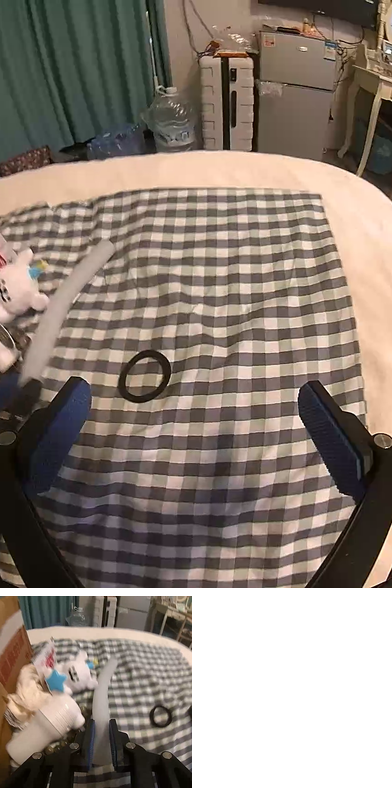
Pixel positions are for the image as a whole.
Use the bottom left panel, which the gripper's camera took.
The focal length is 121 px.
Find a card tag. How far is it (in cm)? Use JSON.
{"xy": [46, 657], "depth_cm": 15.3}
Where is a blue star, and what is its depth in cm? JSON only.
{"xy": [55, 680], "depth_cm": 14.1}
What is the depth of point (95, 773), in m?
0.118
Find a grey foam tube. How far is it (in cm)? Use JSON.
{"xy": [103, 687], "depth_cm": 17.8}
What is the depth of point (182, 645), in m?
0.351
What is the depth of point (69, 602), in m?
1.409
